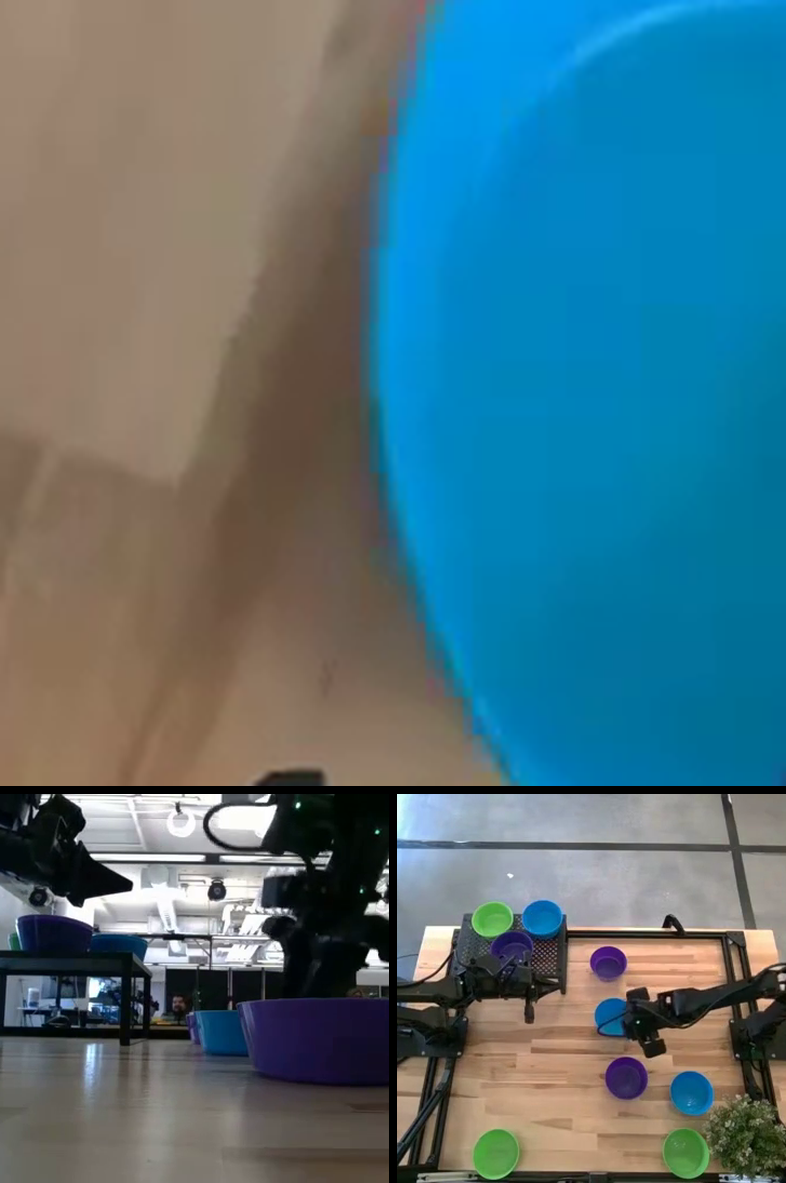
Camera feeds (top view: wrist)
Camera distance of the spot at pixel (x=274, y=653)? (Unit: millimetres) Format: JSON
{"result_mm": 153}
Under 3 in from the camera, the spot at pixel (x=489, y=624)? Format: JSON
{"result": false}
